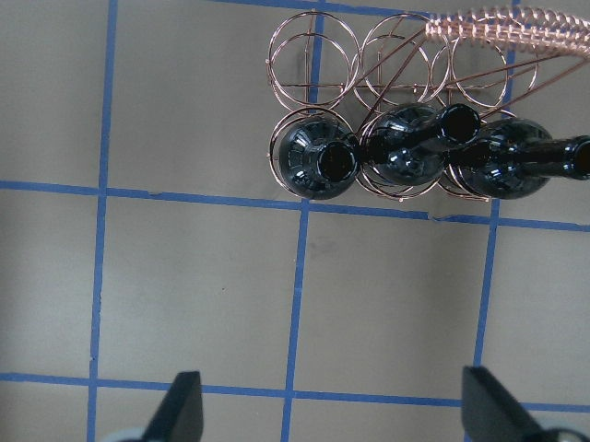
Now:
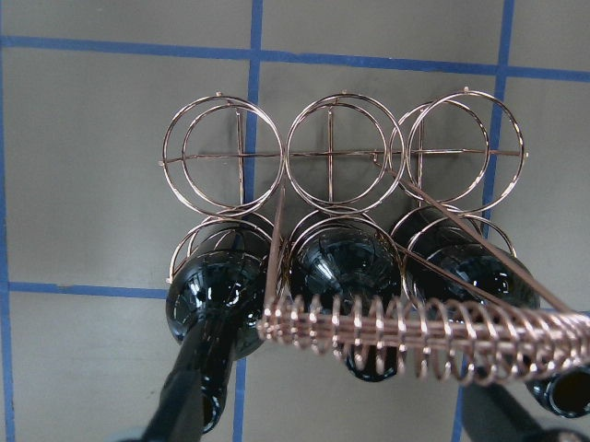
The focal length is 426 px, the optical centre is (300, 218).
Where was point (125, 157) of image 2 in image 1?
[213, 85]
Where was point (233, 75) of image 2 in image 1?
[303, 22]
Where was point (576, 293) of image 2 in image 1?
[577, 209]
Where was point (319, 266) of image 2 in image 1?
[395, 126]
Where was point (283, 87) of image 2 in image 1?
[342, 33]
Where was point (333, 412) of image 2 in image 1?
[376, 310]
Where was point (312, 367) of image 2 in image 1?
[359, 268]
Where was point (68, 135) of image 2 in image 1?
[167, 65]
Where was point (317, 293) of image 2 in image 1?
[395, 141]
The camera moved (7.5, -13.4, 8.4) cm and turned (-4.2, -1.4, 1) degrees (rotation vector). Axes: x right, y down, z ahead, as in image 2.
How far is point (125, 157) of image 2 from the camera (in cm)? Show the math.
Same point in image 1: (213, 85)
Lens distortion: small
Corrected for the turn = (213, 85) rotated by (4.2, 1.4, -1) degrees = (219, 52)
Parallax in y = 52 - 157 = -105 px
Pixels from centre = 52 - 218 = -166 px
Depth = (focal length * move down - pixels from centre * move ahead) / parallax = (426 * (-13.4) - (-166) * 8.4) / (-105) = (-5708.4 - (-1394.4)) / (-105) = -4314 / (-105) = 41.1 cm
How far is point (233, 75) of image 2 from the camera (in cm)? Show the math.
Same point in image 1: (303, 22)
Lens distortion: small
Corrected for the turn = (303, 22) rotated by (4.2, 1.4, -1) degrees = (310, -17)
Parallax in y = -17 - 75 = -92 px
Pixels from centre = -17 - 218 = -235 px
Depth = (focal length * move down - pixels from centre * move ahead) / parallax = (426 * (-13.4) - (-235) * 8.4) / (-92) = (-5708.4 - (-1974)) / (-92) = -3734.4 / (-92) = 40.6 cm
